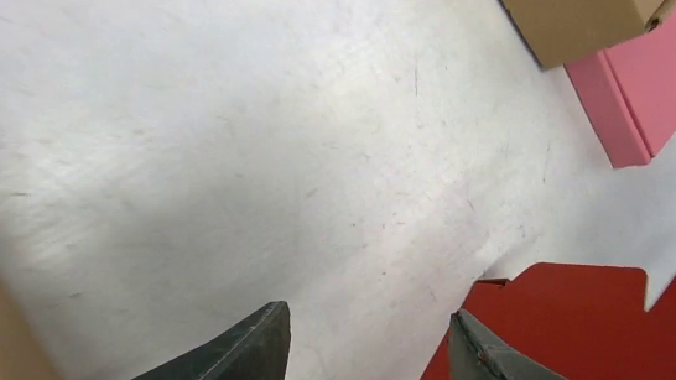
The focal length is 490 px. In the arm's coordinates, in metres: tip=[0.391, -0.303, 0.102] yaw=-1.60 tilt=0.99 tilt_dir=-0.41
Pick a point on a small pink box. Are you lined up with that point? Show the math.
Small pink box: pixel (640, 86)
Where the gripper would land if lowered straight down: (289, 299)
Gap right in the image ≈ 0.203 m
Gap up in the image ≈ 0.124 m
Image right, in the arm's axes = (cos(yaw), sin(yaw)) = (cos(-1.60), sin(-1.60)) = (-0.029, -1.000)
Image up, in the arm's axes = (-sin(yaw), cos(yaw)) = (1.000, -0.029)
Move = gap right * image right + gap up * image up = 0.203 * (-0.029, -1.000) + 0.124 * (1.000, -0.029) = (0.118, -0.207) m
Target = tip + move = (0.391, -0.303) + (0.118, -0.207) = (0.509, -0.510) m
Distance to move = sqrt(0.118^2 + (-0.207)^2) = 0.238 m
Lined up (within 0.02 m)? 0.238 >= 0.02, so no
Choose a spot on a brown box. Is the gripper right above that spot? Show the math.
Brown box: pixel (575, 8)
Where the gripper would land if lowered straight down: (289, 299)
Gap right in the image ≈ 0.130 m
Gap up in the image ≈ 0.145 m
Image right, in the arm's axes = (cos(yaw), sin(yaw)) = (cos(-1.60), sin(-1.60)) = (-0.029, -1.000)
Image up, in the arm's axes = (-sin(yaw), cos(yaw)) = (1.000, -0.029)
Move = gap right * image right + gap up * image up = 0.130 * (-0.029, -1.000) + 0.145 * (1.000, -0.029) = (0.141, -0.134) m
Target = tip + move = (0.391, -0.303) + (0.141, -0.134) = (0.532, -0.437) m
Distance to move = sqrt(0.141^2 + (-0.134)^2) = 0.195 m
Lined up (within 0.02 m)? 0.195 >= 0.02, so no
